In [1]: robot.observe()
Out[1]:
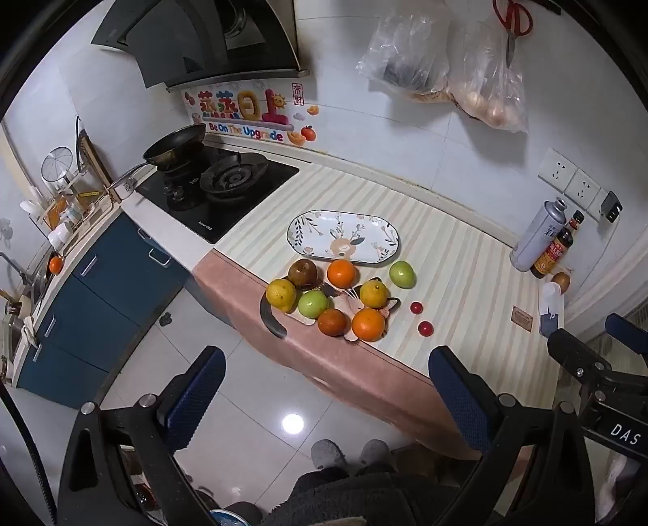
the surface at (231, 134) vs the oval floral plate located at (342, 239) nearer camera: The oval floral plate located at (342, 239)
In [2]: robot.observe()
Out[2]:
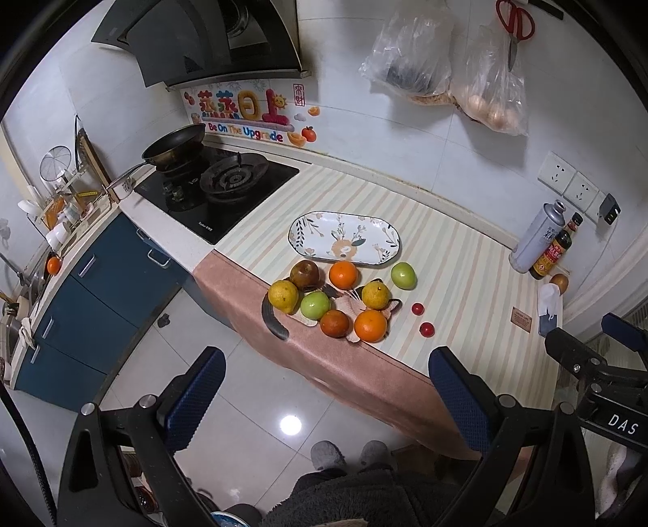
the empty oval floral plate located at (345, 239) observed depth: 0.63 m
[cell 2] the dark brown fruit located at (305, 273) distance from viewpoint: 0.52 m
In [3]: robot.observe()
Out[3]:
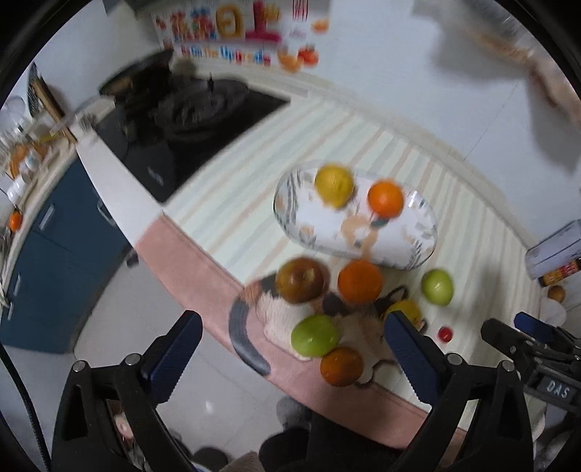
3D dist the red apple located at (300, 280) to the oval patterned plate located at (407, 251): 0.19 m
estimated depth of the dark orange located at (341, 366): 0.23 m
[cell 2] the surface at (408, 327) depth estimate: 0.50 m
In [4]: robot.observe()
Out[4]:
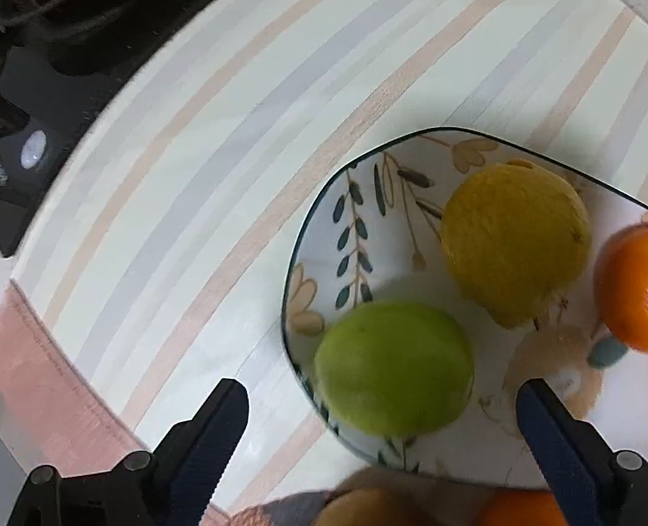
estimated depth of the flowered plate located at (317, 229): 0.16 m
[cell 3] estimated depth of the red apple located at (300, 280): 0.27 m
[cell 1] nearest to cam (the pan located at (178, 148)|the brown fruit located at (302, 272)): The brown fruit
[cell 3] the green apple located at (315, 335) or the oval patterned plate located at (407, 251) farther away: The oval patterned plate
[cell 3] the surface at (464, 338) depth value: 0.28 m
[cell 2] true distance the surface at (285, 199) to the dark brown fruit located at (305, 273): 0.32 m
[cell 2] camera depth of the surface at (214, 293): 0.57 m
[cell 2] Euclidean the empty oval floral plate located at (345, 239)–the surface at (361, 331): 0.26 m
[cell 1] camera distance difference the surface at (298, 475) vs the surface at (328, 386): 0.34 m
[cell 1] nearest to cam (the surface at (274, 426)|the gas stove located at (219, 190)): The gas stove located at (219, 190)
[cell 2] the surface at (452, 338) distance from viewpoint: 0.48 m
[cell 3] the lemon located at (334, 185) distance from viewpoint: 0.31 m
